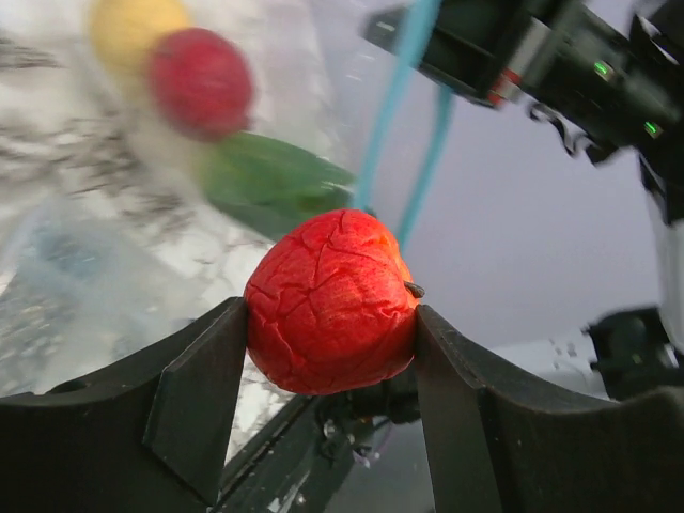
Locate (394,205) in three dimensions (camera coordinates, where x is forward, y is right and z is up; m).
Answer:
(0.848, 0.101, 0.113)

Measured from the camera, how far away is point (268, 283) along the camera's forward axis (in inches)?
5.41

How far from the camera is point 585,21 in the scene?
9.74 inches

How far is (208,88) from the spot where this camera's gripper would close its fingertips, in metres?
0.21

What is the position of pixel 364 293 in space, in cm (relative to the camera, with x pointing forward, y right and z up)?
(12.9, 0.6, -1.0)

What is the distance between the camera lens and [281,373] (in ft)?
0.36

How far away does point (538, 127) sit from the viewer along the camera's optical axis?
722mm

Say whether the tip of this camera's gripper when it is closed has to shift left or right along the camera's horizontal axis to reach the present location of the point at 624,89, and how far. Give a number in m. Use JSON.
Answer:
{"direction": "right", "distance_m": 0.183}

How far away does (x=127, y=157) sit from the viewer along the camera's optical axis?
1.220 ft

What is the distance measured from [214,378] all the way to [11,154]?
309 mm

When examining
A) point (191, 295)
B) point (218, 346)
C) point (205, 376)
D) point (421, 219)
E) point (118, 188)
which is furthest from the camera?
point (421, 219)

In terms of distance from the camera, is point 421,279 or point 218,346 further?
point 421,279

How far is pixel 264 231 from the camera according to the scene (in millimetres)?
288

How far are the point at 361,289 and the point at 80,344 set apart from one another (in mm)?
263

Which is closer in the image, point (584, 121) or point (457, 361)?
point (457, 361)

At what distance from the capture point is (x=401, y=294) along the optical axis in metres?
0.14

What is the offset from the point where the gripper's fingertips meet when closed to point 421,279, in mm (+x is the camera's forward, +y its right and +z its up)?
(724, 166, -18)

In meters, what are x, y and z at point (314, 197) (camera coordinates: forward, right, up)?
(0.268, -0.019, 0.041)

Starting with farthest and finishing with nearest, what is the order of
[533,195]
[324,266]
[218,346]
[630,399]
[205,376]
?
[533,195]
[324,266]
[218,346]
[205,376]
[630,399]

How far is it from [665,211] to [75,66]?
481 mm

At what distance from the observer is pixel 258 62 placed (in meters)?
0.60

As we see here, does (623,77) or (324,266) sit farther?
(623,77)

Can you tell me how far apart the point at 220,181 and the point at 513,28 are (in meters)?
0.21

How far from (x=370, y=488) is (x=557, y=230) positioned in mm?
541

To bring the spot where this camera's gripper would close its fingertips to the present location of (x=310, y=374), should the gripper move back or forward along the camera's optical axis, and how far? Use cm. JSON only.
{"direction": "back", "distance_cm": 2.1}

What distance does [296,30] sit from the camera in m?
0.73

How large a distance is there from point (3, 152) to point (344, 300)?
0.29 m
